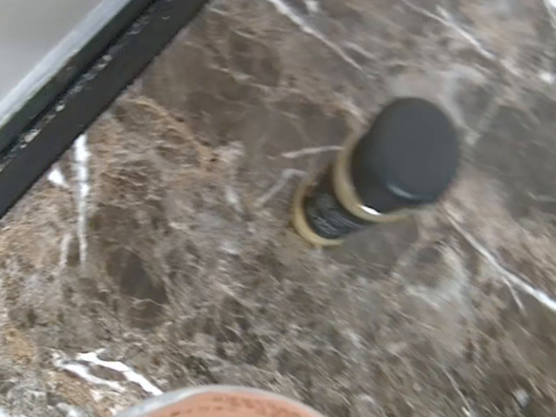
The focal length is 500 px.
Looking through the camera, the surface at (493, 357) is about 313 mm away.
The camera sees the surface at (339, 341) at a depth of 290 mm.
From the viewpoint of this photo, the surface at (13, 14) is 274 mm away.
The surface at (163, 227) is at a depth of 278 mm.
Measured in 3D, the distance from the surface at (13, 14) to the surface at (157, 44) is 82 mm.
